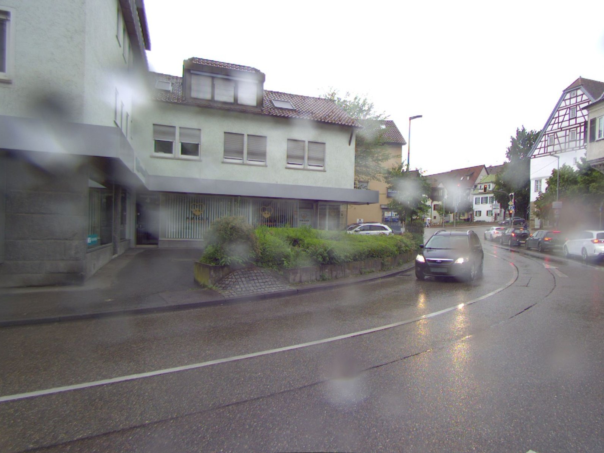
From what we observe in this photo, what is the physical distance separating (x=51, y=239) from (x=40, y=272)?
2.44 ft

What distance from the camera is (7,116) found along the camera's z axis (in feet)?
26.1

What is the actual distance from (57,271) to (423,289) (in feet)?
32.8

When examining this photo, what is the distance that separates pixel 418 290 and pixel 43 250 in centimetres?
1016

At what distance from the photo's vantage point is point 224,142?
62.0 feet

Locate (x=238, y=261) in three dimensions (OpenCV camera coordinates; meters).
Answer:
(-1.61, 0.85, 9.59)

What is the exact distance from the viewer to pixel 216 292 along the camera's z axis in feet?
29.6

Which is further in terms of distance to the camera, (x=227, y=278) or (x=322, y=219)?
(x=322, y=219)

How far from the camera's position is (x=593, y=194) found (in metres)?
32.2

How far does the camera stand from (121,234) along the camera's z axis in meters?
17.4

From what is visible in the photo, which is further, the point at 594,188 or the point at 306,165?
the point at 594,188

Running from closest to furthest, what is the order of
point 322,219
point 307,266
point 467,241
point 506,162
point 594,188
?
point 307,266
point 467,241
point 322,219
point 594,188
point 506,162

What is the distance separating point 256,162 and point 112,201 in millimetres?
7326

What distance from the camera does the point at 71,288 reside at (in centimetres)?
854

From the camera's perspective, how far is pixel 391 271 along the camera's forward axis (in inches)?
531

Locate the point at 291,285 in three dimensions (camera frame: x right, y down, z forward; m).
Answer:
(-0.27, 1.53, 9.93)

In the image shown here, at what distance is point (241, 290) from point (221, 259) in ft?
2.96

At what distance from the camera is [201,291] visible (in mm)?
9131

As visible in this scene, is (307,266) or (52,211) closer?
(52,211)

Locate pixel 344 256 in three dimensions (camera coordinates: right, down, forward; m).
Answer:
(1.39, 0.93, 11.91)

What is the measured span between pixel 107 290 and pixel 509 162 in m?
79.7

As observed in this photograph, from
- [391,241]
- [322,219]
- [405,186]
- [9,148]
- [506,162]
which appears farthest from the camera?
[506,162]

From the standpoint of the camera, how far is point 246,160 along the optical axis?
19.2m
